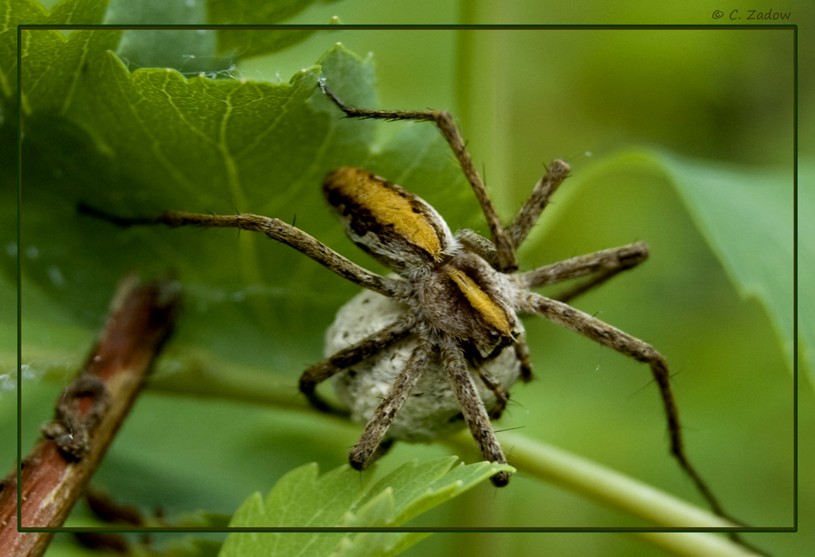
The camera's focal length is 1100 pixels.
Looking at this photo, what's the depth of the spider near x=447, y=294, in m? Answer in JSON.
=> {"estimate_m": 0.069}
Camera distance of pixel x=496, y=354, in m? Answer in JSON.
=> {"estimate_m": 0.067}
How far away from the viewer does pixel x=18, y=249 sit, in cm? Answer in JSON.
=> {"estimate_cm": 7.1}
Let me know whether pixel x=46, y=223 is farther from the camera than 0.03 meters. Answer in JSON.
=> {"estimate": true}
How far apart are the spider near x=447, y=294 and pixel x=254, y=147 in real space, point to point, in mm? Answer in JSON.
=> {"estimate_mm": 15}
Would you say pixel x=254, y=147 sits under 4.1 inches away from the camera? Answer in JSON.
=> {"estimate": true}
